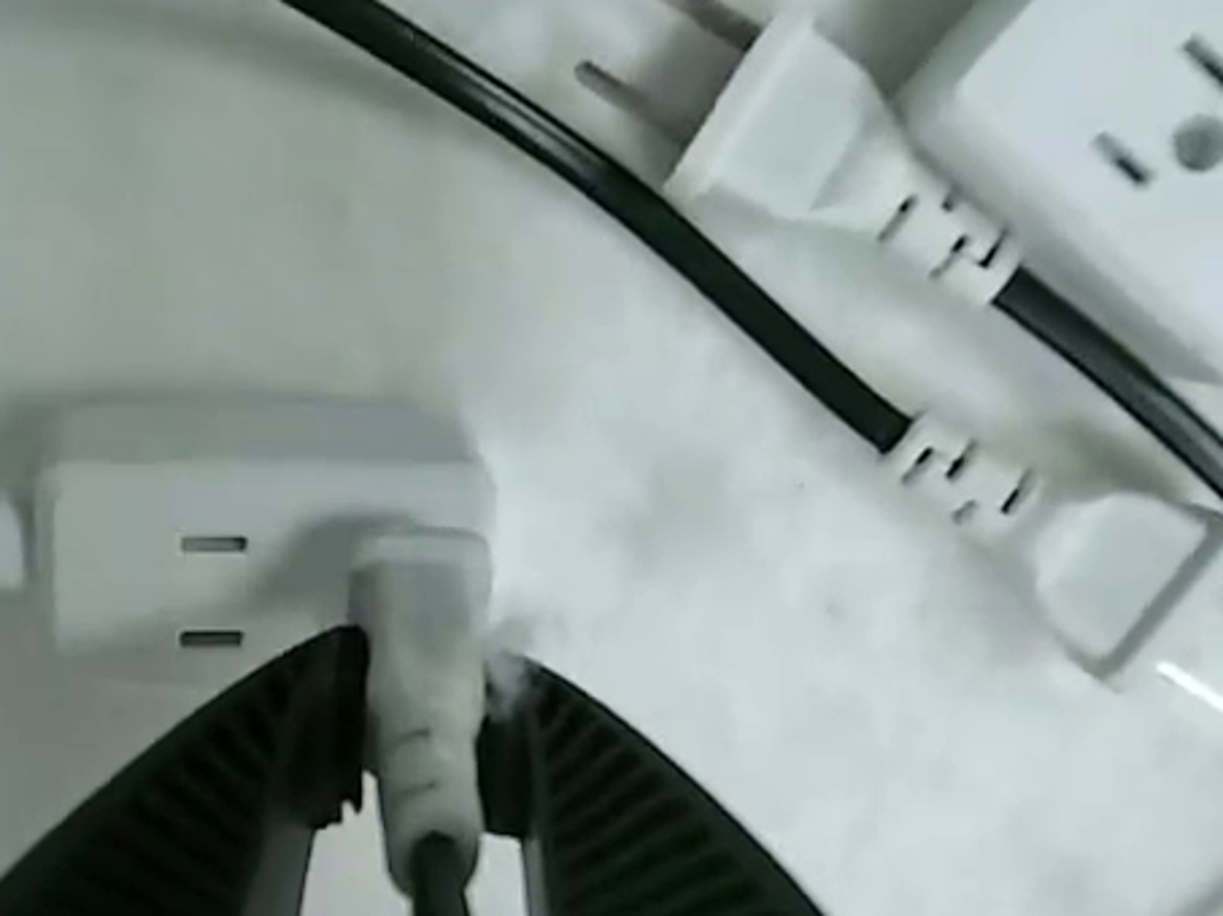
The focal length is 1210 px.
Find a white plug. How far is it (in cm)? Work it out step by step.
Location: (1143, 587)
Edges: (1069, 656), (1123, 491)
Size in the image = √((1123 − 1069)² + (656 − 491)²) = 174 px
Real size ≈ 2.0 cm
Depth = focal length × real size ÷ size in the image = 1210 × 2.0 ÷ 174 = 13.9 cm
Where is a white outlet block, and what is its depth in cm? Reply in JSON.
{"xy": [1119, 101], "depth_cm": 11.8}
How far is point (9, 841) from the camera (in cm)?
16.2
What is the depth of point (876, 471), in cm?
14.7
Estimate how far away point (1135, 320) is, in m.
0.129
